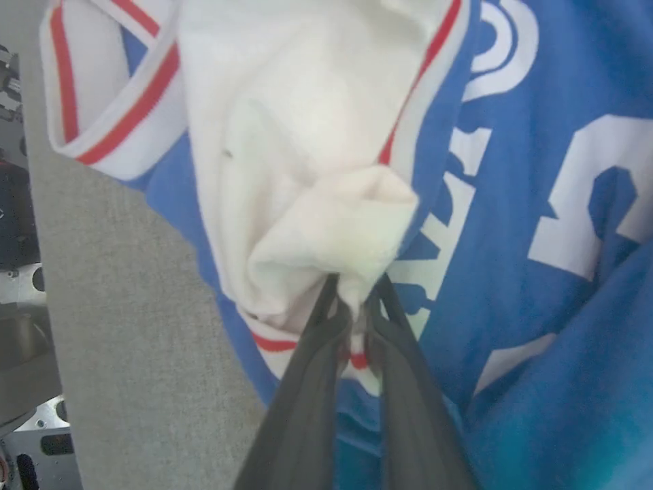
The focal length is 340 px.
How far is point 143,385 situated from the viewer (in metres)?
0.134

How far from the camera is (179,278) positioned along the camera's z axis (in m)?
0.129

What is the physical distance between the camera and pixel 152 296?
0.132 metres

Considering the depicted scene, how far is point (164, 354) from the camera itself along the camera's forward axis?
132 millimetres

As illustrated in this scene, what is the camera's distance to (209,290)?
12.5 cm

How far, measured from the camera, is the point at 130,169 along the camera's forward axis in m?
0.118

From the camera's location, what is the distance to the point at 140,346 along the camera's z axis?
0.441 feet
